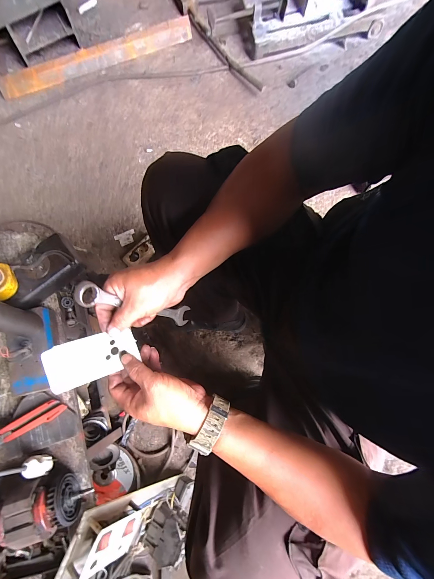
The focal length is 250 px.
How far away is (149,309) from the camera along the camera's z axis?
0.304m

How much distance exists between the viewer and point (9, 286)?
0.446m

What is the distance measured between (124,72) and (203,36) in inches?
13.80

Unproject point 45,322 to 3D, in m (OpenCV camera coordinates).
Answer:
(-0.347, 0.072, 0.452)

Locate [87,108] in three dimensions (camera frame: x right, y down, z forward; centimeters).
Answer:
(-52.9, -68.9, 106.0)

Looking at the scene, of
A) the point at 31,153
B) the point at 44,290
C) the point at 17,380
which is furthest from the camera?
the point at 31,153

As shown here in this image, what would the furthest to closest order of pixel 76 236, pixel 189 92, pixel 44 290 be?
pixel 189 92 → pixel 76 236 → pixel 44 290

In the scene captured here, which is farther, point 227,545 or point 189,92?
point 189,92

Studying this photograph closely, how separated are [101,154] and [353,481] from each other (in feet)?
3.928

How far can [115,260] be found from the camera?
34.18 inches

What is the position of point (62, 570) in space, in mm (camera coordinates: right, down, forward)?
(-255, 468, 309)

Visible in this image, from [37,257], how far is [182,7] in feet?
4.262

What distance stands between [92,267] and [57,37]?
3.139 feet

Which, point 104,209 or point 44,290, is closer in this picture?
point 44,290

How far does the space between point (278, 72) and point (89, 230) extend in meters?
0.965

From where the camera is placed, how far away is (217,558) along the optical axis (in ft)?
0.777

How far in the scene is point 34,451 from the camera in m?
0.389

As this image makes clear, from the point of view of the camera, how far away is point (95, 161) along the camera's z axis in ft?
3.279

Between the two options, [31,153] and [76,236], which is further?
[31,153]

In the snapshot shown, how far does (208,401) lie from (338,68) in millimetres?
1378

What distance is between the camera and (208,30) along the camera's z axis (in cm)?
110.2

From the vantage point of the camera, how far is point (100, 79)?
1133mm

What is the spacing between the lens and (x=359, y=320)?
0.359 meters
